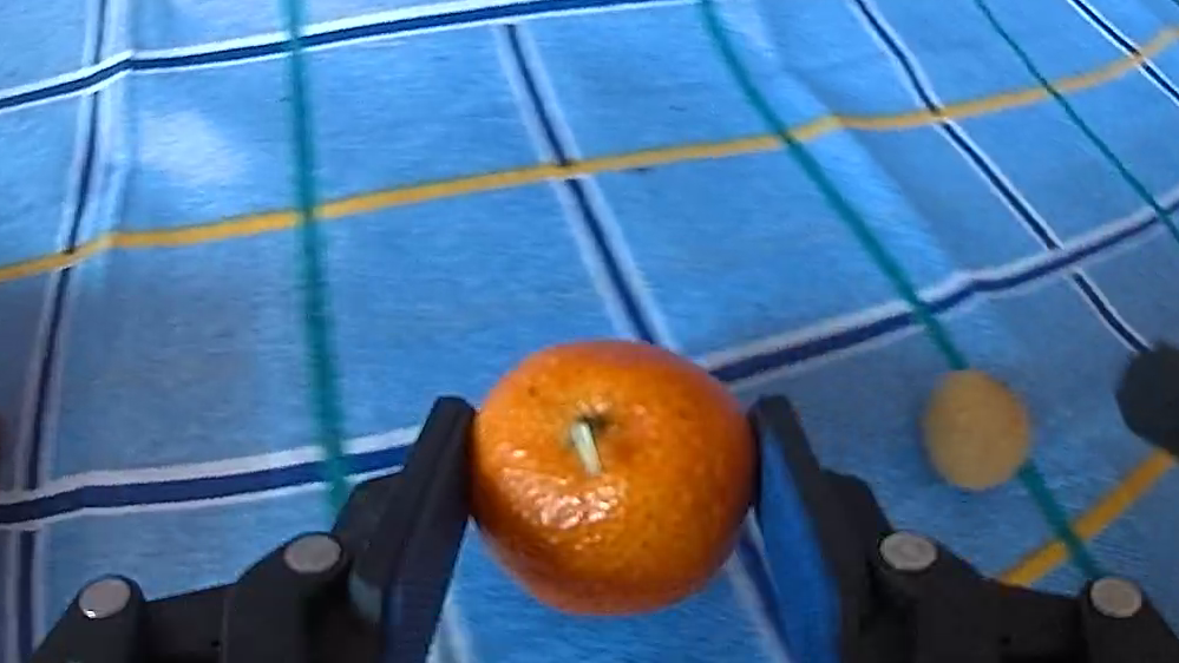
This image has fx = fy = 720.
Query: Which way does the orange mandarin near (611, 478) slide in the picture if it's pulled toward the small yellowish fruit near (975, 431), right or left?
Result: right
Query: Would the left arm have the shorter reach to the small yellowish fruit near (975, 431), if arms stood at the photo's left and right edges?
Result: no
